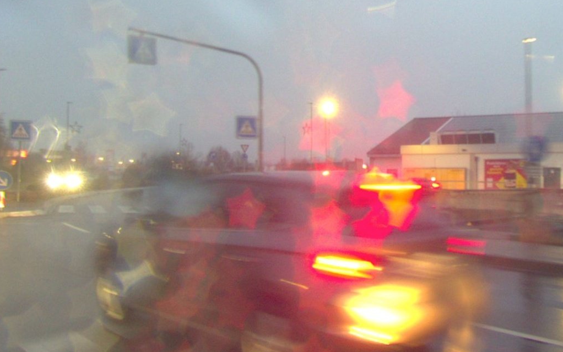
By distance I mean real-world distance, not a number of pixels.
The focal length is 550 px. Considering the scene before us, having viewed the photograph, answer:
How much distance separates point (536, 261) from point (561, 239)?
2.25 feet

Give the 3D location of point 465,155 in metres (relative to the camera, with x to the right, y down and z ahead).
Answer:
(15.29, -1.71, 43.97)

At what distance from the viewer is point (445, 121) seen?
63107mm

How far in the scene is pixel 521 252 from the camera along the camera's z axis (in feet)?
36.8

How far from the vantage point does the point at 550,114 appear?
1091cm

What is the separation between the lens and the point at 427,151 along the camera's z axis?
1804 inches

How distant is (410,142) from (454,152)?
1305 centimetres

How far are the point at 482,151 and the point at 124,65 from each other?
107ft

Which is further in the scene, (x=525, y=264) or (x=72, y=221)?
(x=72, y=221)

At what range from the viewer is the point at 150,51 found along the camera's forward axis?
18.7 metres

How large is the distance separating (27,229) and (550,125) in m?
16.1

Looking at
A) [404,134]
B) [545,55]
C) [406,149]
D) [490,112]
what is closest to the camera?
[545,55]

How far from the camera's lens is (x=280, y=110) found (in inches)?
819

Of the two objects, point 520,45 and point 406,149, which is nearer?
point 520,45

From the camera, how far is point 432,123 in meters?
63.5

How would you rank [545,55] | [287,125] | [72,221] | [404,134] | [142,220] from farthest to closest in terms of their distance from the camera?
1. [404,134]
2. [287,125]
3. [72,221]
4. [545,55]
5. [142,220]

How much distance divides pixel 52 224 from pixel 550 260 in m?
15.6

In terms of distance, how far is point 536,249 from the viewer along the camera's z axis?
11.1 meters

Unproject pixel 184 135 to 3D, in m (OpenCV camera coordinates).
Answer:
(-6.68, -2.86, 40.60)

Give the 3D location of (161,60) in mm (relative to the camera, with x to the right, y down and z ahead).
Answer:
(-3847, -3702, 18789)

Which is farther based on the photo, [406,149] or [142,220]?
[406,149]

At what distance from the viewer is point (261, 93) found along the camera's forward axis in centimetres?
2083

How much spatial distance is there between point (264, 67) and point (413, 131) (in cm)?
4411
